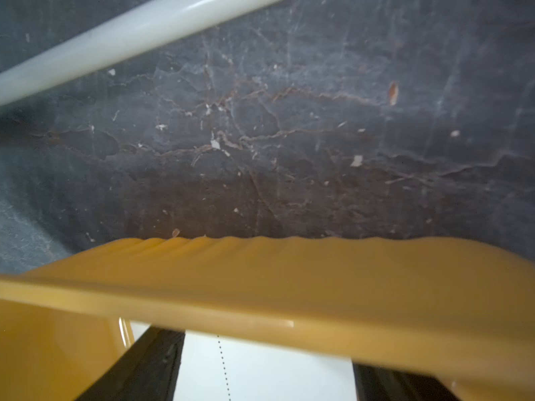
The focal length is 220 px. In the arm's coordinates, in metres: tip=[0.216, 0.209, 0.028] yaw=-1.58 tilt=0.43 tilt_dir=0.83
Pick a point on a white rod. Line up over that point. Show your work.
White rod: pixel (159, 21)
Going straight down, the gripper lands at: (277, 294)
Gap right in the picture ≈ -0.039 m
Gap up in the picture ≈ 0.110 m
Picture right, in the arm's axes = (cos(yaw), sin(yaw)) = (cos(-1.58), sin(-1.58)) = (-0.009, -1.000)
Picture up, in the arm's axes = (-sin(yaw), cos(yaw)) = (1.000, -0.009)
Move = gap right × picture right + gap up × picture up = -0.039 × (-0.009, -1.000) + 0.110 × (1.000, -0.009) = (0.110, 0.038) m
Target = tip + move = (0.216, 0.209) + (0.110, 0.038) = (0.326, 0.247) m
Distance to move = √(0.110² + 0.038²) = 0.116 m
Lined up to begin with (within 0.02 m)? 0.116 ≥ 0.02, so no
